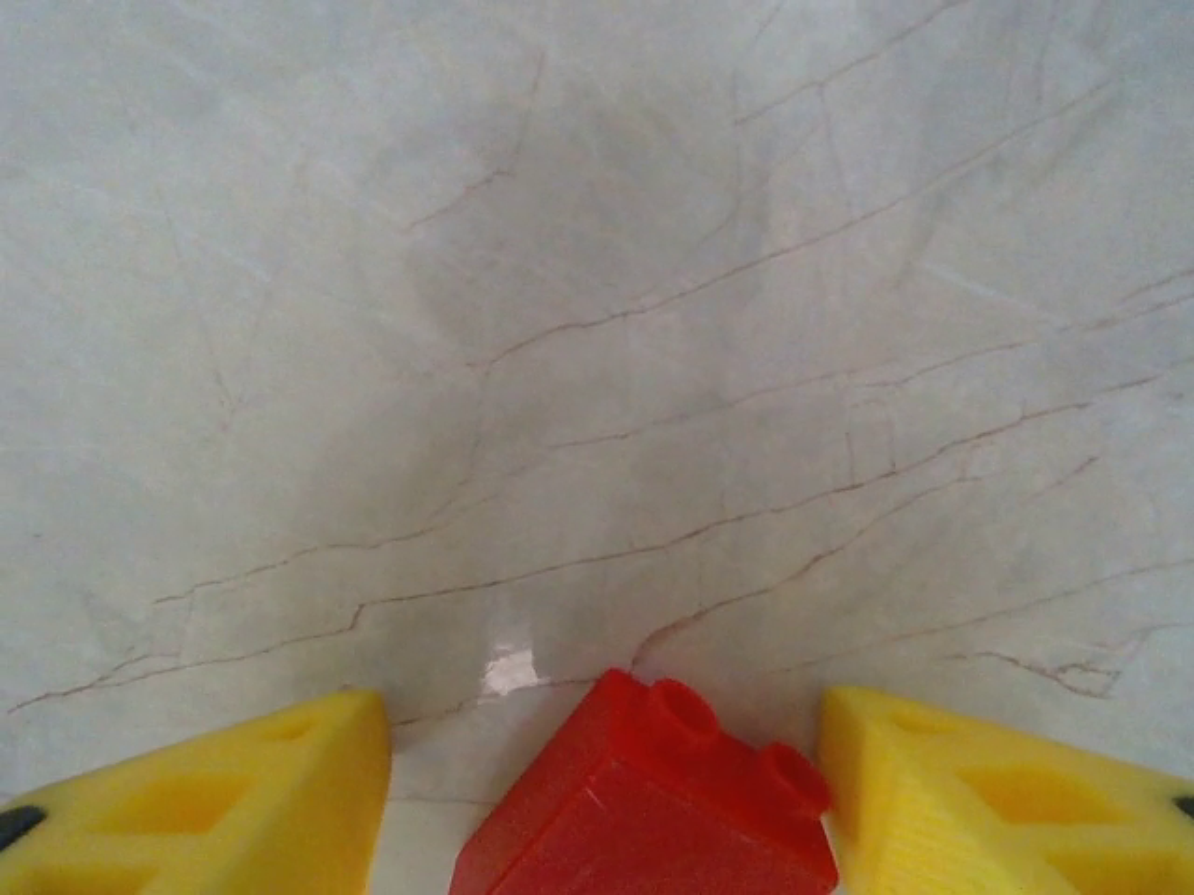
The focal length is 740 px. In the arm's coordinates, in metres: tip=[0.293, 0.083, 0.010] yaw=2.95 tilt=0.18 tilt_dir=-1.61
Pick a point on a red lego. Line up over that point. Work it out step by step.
Red lego: at (644, 812)
Going straight down, the gripper lands at: (600, 726)
Gap right in the image ~ 0.005 m
Gap up in the image ~ 0.001 m
Image right, in the arm's axes = (cos(yaw), sin(yaw)) = (cos(2.95), sin(2.95)) = (-0.982, 0.190)
Image up, in the arm's axes = (-sin(yaw), cos(yaw)) = (-0.190, -0.982)
Move = gap right * image right + gap up * image up = 0.005 * (-0.982, 0.190) + 0.001 * (-0.190, -0.982) = (-0.005, 0.000) m
Goal = tip + move = (0.293, 0.083) + (-0.005, 0.000) = (0.288, 0.083) m
Distance to move = sqrt((-0.005)**2 + 0.000**2) = 0.005 m
Already lined up (within 0.02 m)? 0.005 < 0.02, so yes
